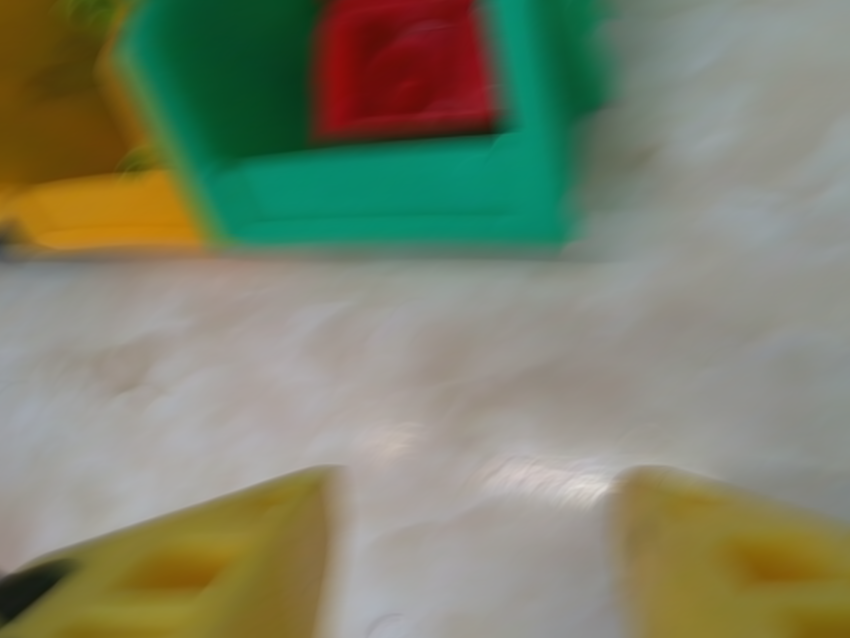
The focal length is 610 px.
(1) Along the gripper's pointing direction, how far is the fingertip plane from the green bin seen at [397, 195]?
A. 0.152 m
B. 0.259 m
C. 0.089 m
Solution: C.
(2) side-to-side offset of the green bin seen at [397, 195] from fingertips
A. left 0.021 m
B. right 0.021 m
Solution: A.
